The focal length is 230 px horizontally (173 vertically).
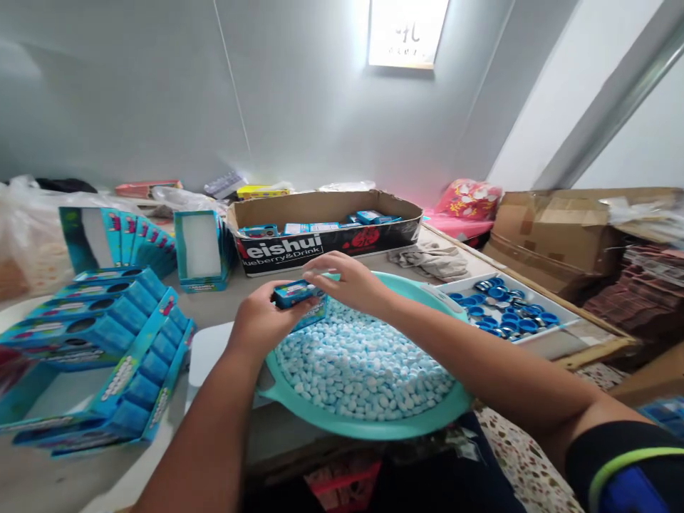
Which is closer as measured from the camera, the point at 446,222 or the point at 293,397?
the point at 293,397

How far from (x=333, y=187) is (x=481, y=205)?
0.89m

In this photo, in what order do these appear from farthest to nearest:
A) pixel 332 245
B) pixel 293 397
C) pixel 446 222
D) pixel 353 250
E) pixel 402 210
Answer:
pixel 446 222
pixel 402 210
pixel 353 250
pixel 332 245
pixel 293 397

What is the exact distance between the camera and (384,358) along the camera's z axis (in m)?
0.33

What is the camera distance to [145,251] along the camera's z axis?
524 mm

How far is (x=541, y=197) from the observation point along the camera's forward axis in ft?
3.64

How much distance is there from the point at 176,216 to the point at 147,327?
0.36 meters

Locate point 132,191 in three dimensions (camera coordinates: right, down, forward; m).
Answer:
(-0.856, -0.354, 0.905)

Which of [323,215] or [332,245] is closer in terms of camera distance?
[332,245]

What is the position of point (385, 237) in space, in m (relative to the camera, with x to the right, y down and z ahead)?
(0.117, -0.069, 0.610)

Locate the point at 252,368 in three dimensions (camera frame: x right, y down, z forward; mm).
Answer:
(-99, 164, 250)

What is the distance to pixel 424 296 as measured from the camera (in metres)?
0.40

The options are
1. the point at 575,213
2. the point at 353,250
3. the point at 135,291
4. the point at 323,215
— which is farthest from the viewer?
the point at 575,213

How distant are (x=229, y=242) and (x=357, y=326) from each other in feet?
1.36

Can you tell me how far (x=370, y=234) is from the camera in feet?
1.87

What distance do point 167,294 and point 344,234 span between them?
371mm

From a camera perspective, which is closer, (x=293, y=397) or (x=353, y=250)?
(x=293, y=397)

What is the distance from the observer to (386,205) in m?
0.78

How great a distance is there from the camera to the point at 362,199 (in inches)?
33.64

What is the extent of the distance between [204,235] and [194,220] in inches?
2.09

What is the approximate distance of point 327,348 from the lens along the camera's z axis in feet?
1.19

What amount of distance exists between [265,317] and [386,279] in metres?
0.23

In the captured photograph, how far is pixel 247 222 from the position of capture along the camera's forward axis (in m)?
0.72
